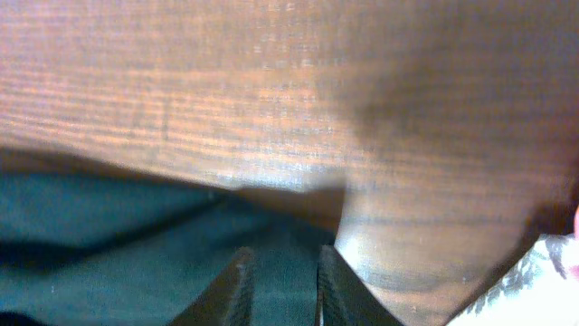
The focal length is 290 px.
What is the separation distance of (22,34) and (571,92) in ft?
1.103

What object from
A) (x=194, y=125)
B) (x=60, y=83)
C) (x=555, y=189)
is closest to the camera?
(x=555, y=189)

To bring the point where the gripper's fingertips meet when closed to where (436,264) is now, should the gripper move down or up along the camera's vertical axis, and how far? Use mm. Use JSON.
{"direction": "down", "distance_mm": 20}

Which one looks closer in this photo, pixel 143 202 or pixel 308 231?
pixel 308 231

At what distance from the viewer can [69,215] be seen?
211 millimetres

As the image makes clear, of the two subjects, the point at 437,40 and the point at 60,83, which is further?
the point at 60,83

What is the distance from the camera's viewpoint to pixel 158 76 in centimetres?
18.6

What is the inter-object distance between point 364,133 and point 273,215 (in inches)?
2.78

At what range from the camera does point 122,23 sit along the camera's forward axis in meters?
0.189

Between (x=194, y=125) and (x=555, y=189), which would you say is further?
(x=194, y=125)

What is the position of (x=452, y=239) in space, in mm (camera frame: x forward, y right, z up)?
(151, 86, -40)

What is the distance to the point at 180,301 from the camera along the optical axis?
195 mm

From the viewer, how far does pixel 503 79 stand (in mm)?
138

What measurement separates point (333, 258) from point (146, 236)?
15.9 centimetres

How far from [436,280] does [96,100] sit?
0.240 metres

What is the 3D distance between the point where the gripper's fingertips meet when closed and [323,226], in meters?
0.076

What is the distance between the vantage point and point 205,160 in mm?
184

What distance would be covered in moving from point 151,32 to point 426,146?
0.177 meters

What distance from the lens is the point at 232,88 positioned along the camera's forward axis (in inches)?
6.86

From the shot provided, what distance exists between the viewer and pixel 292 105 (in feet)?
0.544

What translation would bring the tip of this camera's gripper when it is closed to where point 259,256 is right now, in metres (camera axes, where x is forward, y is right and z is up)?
(0.079, -0.016, -0.021)

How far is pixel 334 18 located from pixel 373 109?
0.052 meters

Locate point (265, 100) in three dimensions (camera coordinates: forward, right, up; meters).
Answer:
(0.170, -0.012, 0.035)

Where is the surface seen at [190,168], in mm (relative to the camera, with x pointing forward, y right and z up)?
(187, -61, -5)

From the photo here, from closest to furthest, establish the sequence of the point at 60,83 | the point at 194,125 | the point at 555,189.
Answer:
the point at 555,189
the point at 194,125
the point at 60,83

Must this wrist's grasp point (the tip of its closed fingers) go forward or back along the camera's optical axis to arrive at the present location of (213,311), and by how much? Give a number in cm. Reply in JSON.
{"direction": "back", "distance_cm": 3.5}

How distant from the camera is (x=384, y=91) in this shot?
0.500 feet
